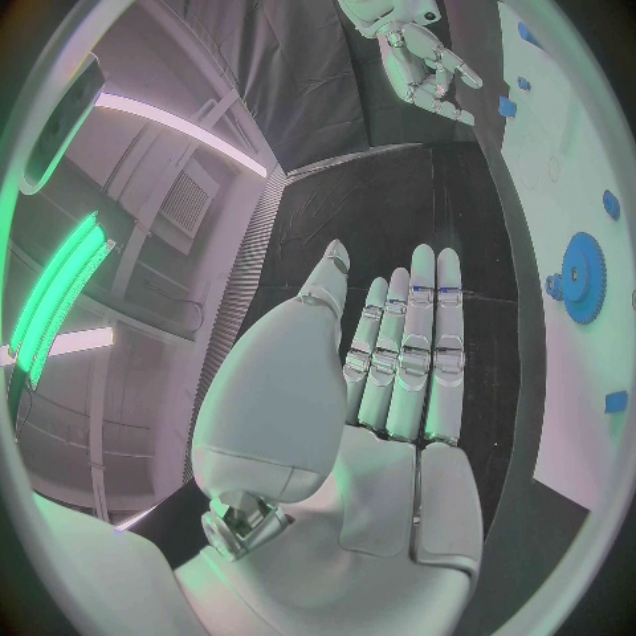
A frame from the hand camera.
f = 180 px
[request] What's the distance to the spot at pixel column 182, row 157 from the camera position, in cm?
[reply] 115.0 centimeters
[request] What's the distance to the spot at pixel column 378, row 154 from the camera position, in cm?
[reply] 93.9 centimeters
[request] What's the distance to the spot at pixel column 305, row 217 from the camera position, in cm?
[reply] 110.7 centimeters
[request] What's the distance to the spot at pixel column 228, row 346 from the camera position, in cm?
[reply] 120.0 centimeters
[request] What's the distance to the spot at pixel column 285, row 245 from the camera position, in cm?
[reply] 114.0 centimeters
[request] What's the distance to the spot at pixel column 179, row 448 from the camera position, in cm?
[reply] 120.2 centimeters
